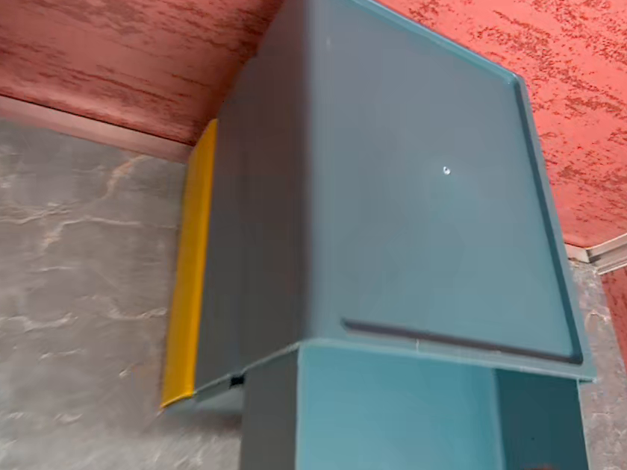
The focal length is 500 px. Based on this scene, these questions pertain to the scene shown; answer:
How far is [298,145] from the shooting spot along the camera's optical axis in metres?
0.24

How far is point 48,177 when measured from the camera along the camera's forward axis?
392 mm

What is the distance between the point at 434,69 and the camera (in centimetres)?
31.3

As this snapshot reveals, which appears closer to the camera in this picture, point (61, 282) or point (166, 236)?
point (61, 282)

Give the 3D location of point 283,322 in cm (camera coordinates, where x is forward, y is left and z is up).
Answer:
(22.0, 1.3, -3.5)

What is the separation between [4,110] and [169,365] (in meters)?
0.23

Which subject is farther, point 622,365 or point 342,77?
point 622,365

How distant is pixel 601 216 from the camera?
712 millimetres

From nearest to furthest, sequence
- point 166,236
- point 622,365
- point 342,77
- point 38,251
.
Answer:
1. point 342,77
2. point 38,251
3. point 166,236
4. point 622,365

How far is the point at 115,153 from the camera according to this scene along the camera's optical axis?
1.407 ft

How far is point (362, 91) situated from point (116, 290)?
0.24 metres

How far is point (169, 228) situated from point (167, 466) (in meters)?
0.17

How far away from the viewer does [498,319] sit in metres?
0.27

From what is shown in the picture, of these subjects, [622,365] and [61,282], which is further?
[622,365]

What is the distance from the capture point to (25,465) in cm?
32.3

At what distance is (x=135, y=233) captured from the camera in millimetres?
414

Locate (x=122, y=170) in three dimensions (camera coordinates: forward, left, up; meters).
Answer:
(0.425, 0.164, 0.052)

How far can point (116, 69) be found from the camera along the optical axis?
0.40 m

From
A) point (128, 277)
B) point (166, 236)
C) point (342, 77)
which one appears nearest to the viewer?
point (342, 77)

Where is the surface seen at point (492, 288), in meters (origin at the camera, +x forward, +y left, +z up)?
(0.271, -0.095, -0.026)

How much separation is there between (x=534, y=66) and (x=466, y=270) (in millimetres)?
243

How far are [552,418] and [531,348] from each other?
60 millimetres

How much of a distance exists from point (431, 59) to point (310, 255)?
0.17 metres
